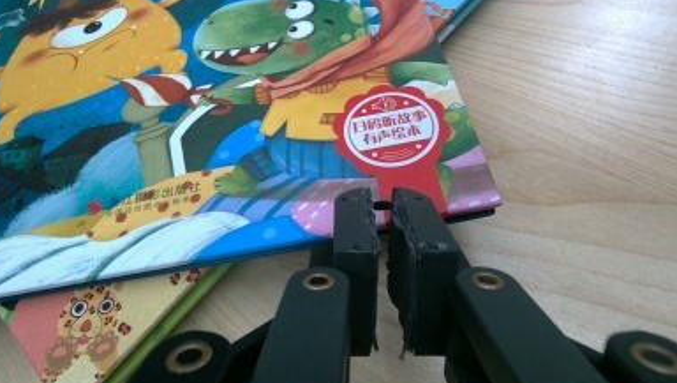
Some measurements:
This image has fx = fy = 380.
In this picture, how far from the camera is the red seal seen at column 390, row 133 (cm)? 12.3 centimetres
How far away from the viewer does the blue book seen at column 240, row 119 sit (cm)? 13.5 centimetres
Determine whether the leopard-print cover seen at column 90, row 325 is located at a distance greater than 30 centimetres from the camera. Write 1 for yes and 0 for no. 0
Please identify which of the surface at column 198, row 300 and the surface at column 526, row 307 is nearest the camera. the surface at column 526, row 307
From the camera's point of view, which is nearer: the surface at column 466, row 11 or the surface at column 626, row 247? the surface at column 626, row 247
